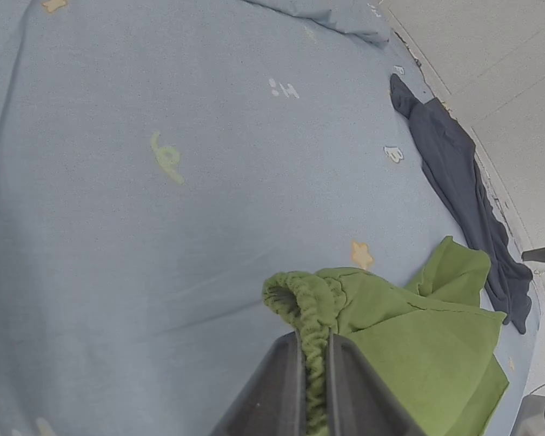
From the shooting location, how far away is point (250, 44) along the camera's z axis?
1.198 ft

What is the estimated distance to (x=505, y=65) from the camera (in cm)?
61.8

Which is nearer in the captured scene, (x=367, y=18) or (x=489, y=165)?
(x=367, y=18)

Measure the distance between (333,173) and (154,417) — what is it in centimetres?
30.6

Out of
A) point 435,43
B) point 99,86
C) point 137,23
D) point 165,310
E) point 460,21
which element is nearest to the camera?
point 165,310

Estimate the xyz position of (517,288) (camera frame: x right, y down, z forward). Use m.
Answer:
(0.543, 0.173, 0.484)

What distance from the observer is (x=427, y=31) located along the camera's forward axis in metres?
0.809

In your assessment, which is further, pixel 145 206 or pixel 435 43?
pixel 435 43

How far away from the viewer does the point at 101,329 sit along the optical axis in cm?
16.6

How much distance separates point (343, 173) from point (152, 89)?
9.63 inches

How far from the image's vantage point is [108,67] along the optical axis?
0.234 metres

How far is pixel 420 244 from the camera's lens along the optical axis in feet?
1.265

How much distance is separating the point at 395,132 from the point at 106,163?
1.597 feet

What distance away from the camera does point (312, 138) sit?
1.147 feet

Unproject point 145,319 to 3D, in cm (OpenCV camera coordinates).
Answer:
(-8.7, 7.0, 18.3)

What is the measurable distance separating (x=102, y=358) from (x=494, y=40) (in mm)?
1145

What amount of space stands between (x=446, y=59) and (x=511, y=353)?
36.75 inches

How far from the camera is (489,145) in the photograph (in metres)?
0.725

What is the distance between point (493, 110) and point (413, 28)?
456 mm

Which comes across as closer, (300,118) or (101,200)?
(101,200)

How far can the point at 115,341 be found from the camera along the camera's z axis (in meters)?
0.167

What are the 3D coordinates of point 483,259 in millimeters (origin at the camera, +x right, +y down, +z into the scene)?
(313, 70, 351)

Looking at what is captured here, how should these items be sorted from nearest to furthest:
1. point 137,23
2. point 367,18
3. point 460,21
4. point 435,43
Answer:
point 137,23 → point 367,18 → point 460,21 → point 435,43
